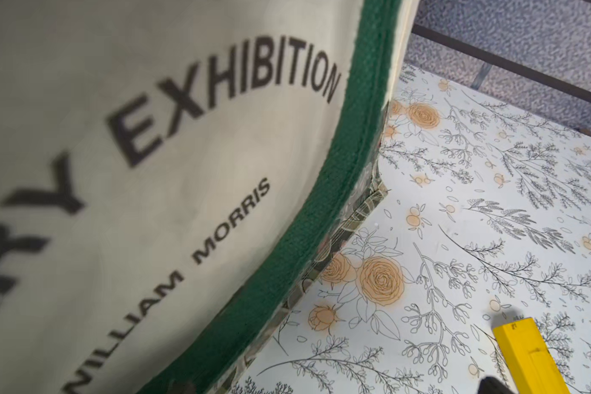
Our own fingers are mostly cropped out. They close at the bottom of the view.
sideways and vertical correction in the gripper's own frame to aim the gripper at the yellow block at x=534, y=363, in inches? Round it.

6 right and 3 down

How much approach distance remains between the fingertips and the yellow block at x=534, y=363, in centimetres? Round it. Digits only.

8

